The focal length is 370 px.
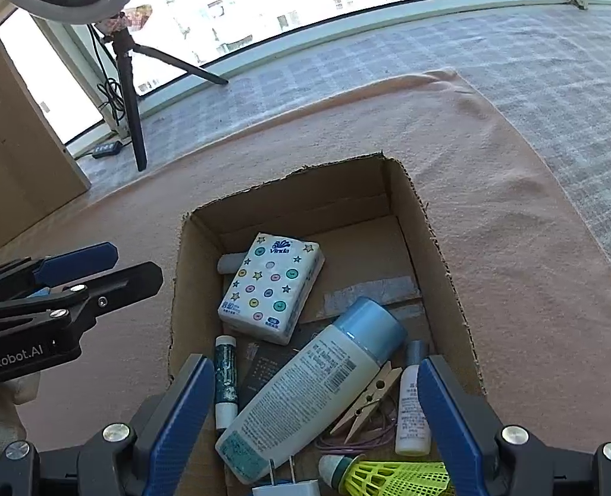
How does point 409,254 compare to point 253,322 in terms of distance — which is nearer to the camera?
point 253,322

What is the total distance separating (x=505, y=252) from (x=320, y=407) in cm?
17.8

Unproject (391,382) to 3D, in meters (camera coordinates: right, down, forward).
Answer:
(0.053, 0.082, 0.212)

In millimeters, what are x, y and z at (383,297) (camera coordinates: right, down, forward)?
(55, 35, 256)

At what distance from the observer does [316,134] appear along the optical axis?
38.9cm

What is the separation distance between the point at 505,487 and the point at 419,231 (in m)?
0.188

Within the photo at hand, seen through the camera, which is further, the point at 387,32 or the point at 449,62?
the point at 387,32

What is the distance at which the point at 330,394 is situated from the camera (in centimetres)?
20.5

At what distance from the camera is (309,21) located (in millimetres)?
530

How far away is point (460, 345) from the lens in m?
0.178

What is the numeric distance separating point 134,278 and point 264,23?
52.3 centimetres

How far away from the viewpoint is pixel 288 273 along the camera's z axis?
0.836ft

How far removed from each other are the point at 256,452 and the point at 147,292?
0.115m

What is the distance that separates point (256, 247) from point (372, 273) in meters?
0.090

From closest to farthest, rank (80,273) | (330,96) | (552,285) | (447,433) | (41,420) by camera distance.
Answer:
(447,433) → (80,273) → (552,285) → (41,420) → (330,96)

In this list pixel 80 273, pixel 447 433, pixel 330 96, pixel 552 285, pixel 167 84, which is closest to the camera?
pixel 447 433

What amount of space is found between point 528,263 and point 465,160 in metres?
0.117

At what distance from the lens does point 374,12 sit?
51.8 centimetres

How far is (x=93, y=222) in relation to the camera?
0.436 m

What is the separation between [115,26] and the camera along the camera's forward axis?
1.156ft

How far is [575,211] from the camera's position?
0.248m

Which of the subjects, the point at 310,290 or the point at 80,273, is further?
the point at 310,290

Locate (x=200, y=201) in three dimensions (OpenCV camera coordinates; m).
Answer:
(-0.114, -0.050, 0.384)
